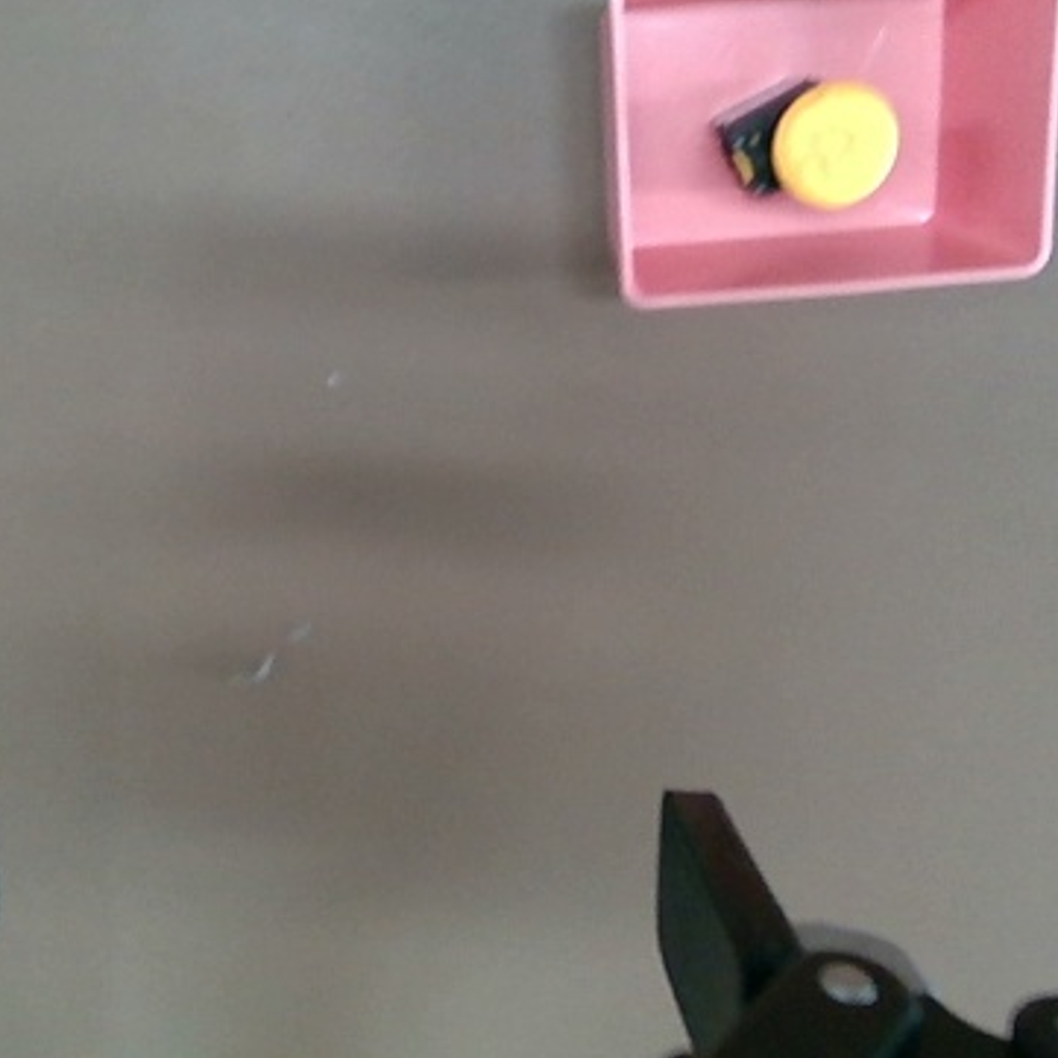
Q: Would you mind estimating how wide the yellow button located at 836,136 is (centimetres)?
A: About 4.0 cm.
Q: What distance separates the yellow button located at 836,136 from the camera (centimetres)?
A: About 35.7 cm.
